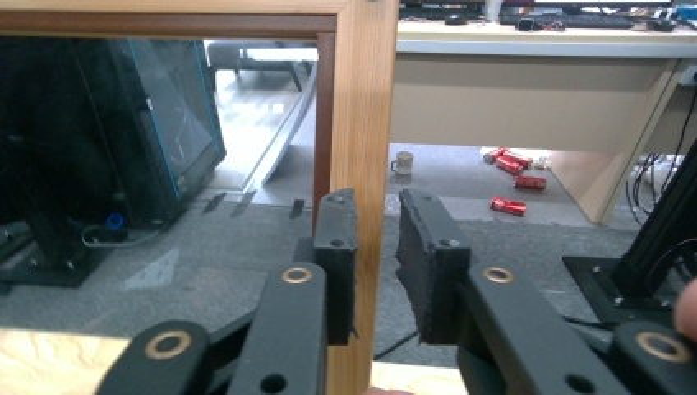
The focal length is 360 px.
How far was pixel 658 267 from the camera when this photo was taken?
114.1cm

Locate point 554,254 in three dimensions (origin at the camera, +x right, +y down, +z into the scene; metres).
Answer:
(0.791, 0.218, 1.359)

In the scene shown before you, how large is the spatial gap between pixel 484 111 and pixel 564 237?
62.6 centimetres

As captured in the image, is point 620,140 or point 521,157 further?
point 521,157

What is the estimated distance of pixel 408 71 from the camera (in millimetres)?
1245

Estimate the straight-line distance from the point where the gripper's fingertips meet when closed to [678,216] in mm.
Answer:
1328

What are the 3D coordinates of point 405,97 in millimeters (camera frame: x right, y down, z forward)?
(209, -361, 1300)

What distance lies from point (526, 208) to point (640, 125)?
51.3 centimetres

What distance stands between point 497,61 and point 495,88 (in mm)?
90

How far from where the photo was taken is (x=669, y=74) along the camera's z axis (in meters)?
1.152

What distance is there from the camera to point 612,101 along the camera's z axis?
4.042ft

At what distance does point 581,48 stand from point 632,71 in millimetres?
211

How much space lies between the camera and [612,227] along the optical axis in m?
1.484

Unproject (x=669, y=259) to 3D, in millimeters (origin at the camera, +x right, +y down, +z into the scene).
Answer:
(1018, 196, 1122)

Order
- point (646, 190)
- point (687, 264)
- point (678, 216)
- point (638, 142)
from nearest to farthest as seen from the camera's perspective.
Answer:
point (678, 216) < point (687, 264) < point (638, 142) < point (646, 190)

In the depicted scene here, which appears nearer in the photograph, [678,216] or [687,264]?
[678,216]

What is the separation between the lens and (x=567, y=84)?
1.214 metres

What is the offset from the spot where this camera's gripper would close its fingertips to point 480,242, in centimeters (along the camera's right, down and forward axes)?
(51.8, 17.4, 130.1)

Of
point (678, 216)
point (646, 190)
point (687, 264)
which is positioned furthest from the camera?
point (646, 190)

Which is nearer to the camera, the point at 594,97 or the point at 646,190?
the point at 594,97

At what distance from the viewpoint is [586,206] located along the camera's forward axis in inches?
62.01

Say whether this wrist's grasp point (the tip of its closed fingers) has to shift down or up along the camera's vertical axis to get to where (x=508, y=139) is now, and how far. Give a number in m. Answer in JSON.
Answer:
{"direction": "up", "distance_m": 0.227}

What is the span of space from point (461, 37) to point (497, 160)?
3.042ft

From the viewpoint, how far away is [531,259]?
133.8 cm

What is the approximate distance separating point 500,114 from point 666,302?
818 millimetres

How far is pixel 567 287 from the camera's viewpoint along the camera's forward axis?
4.011 feet
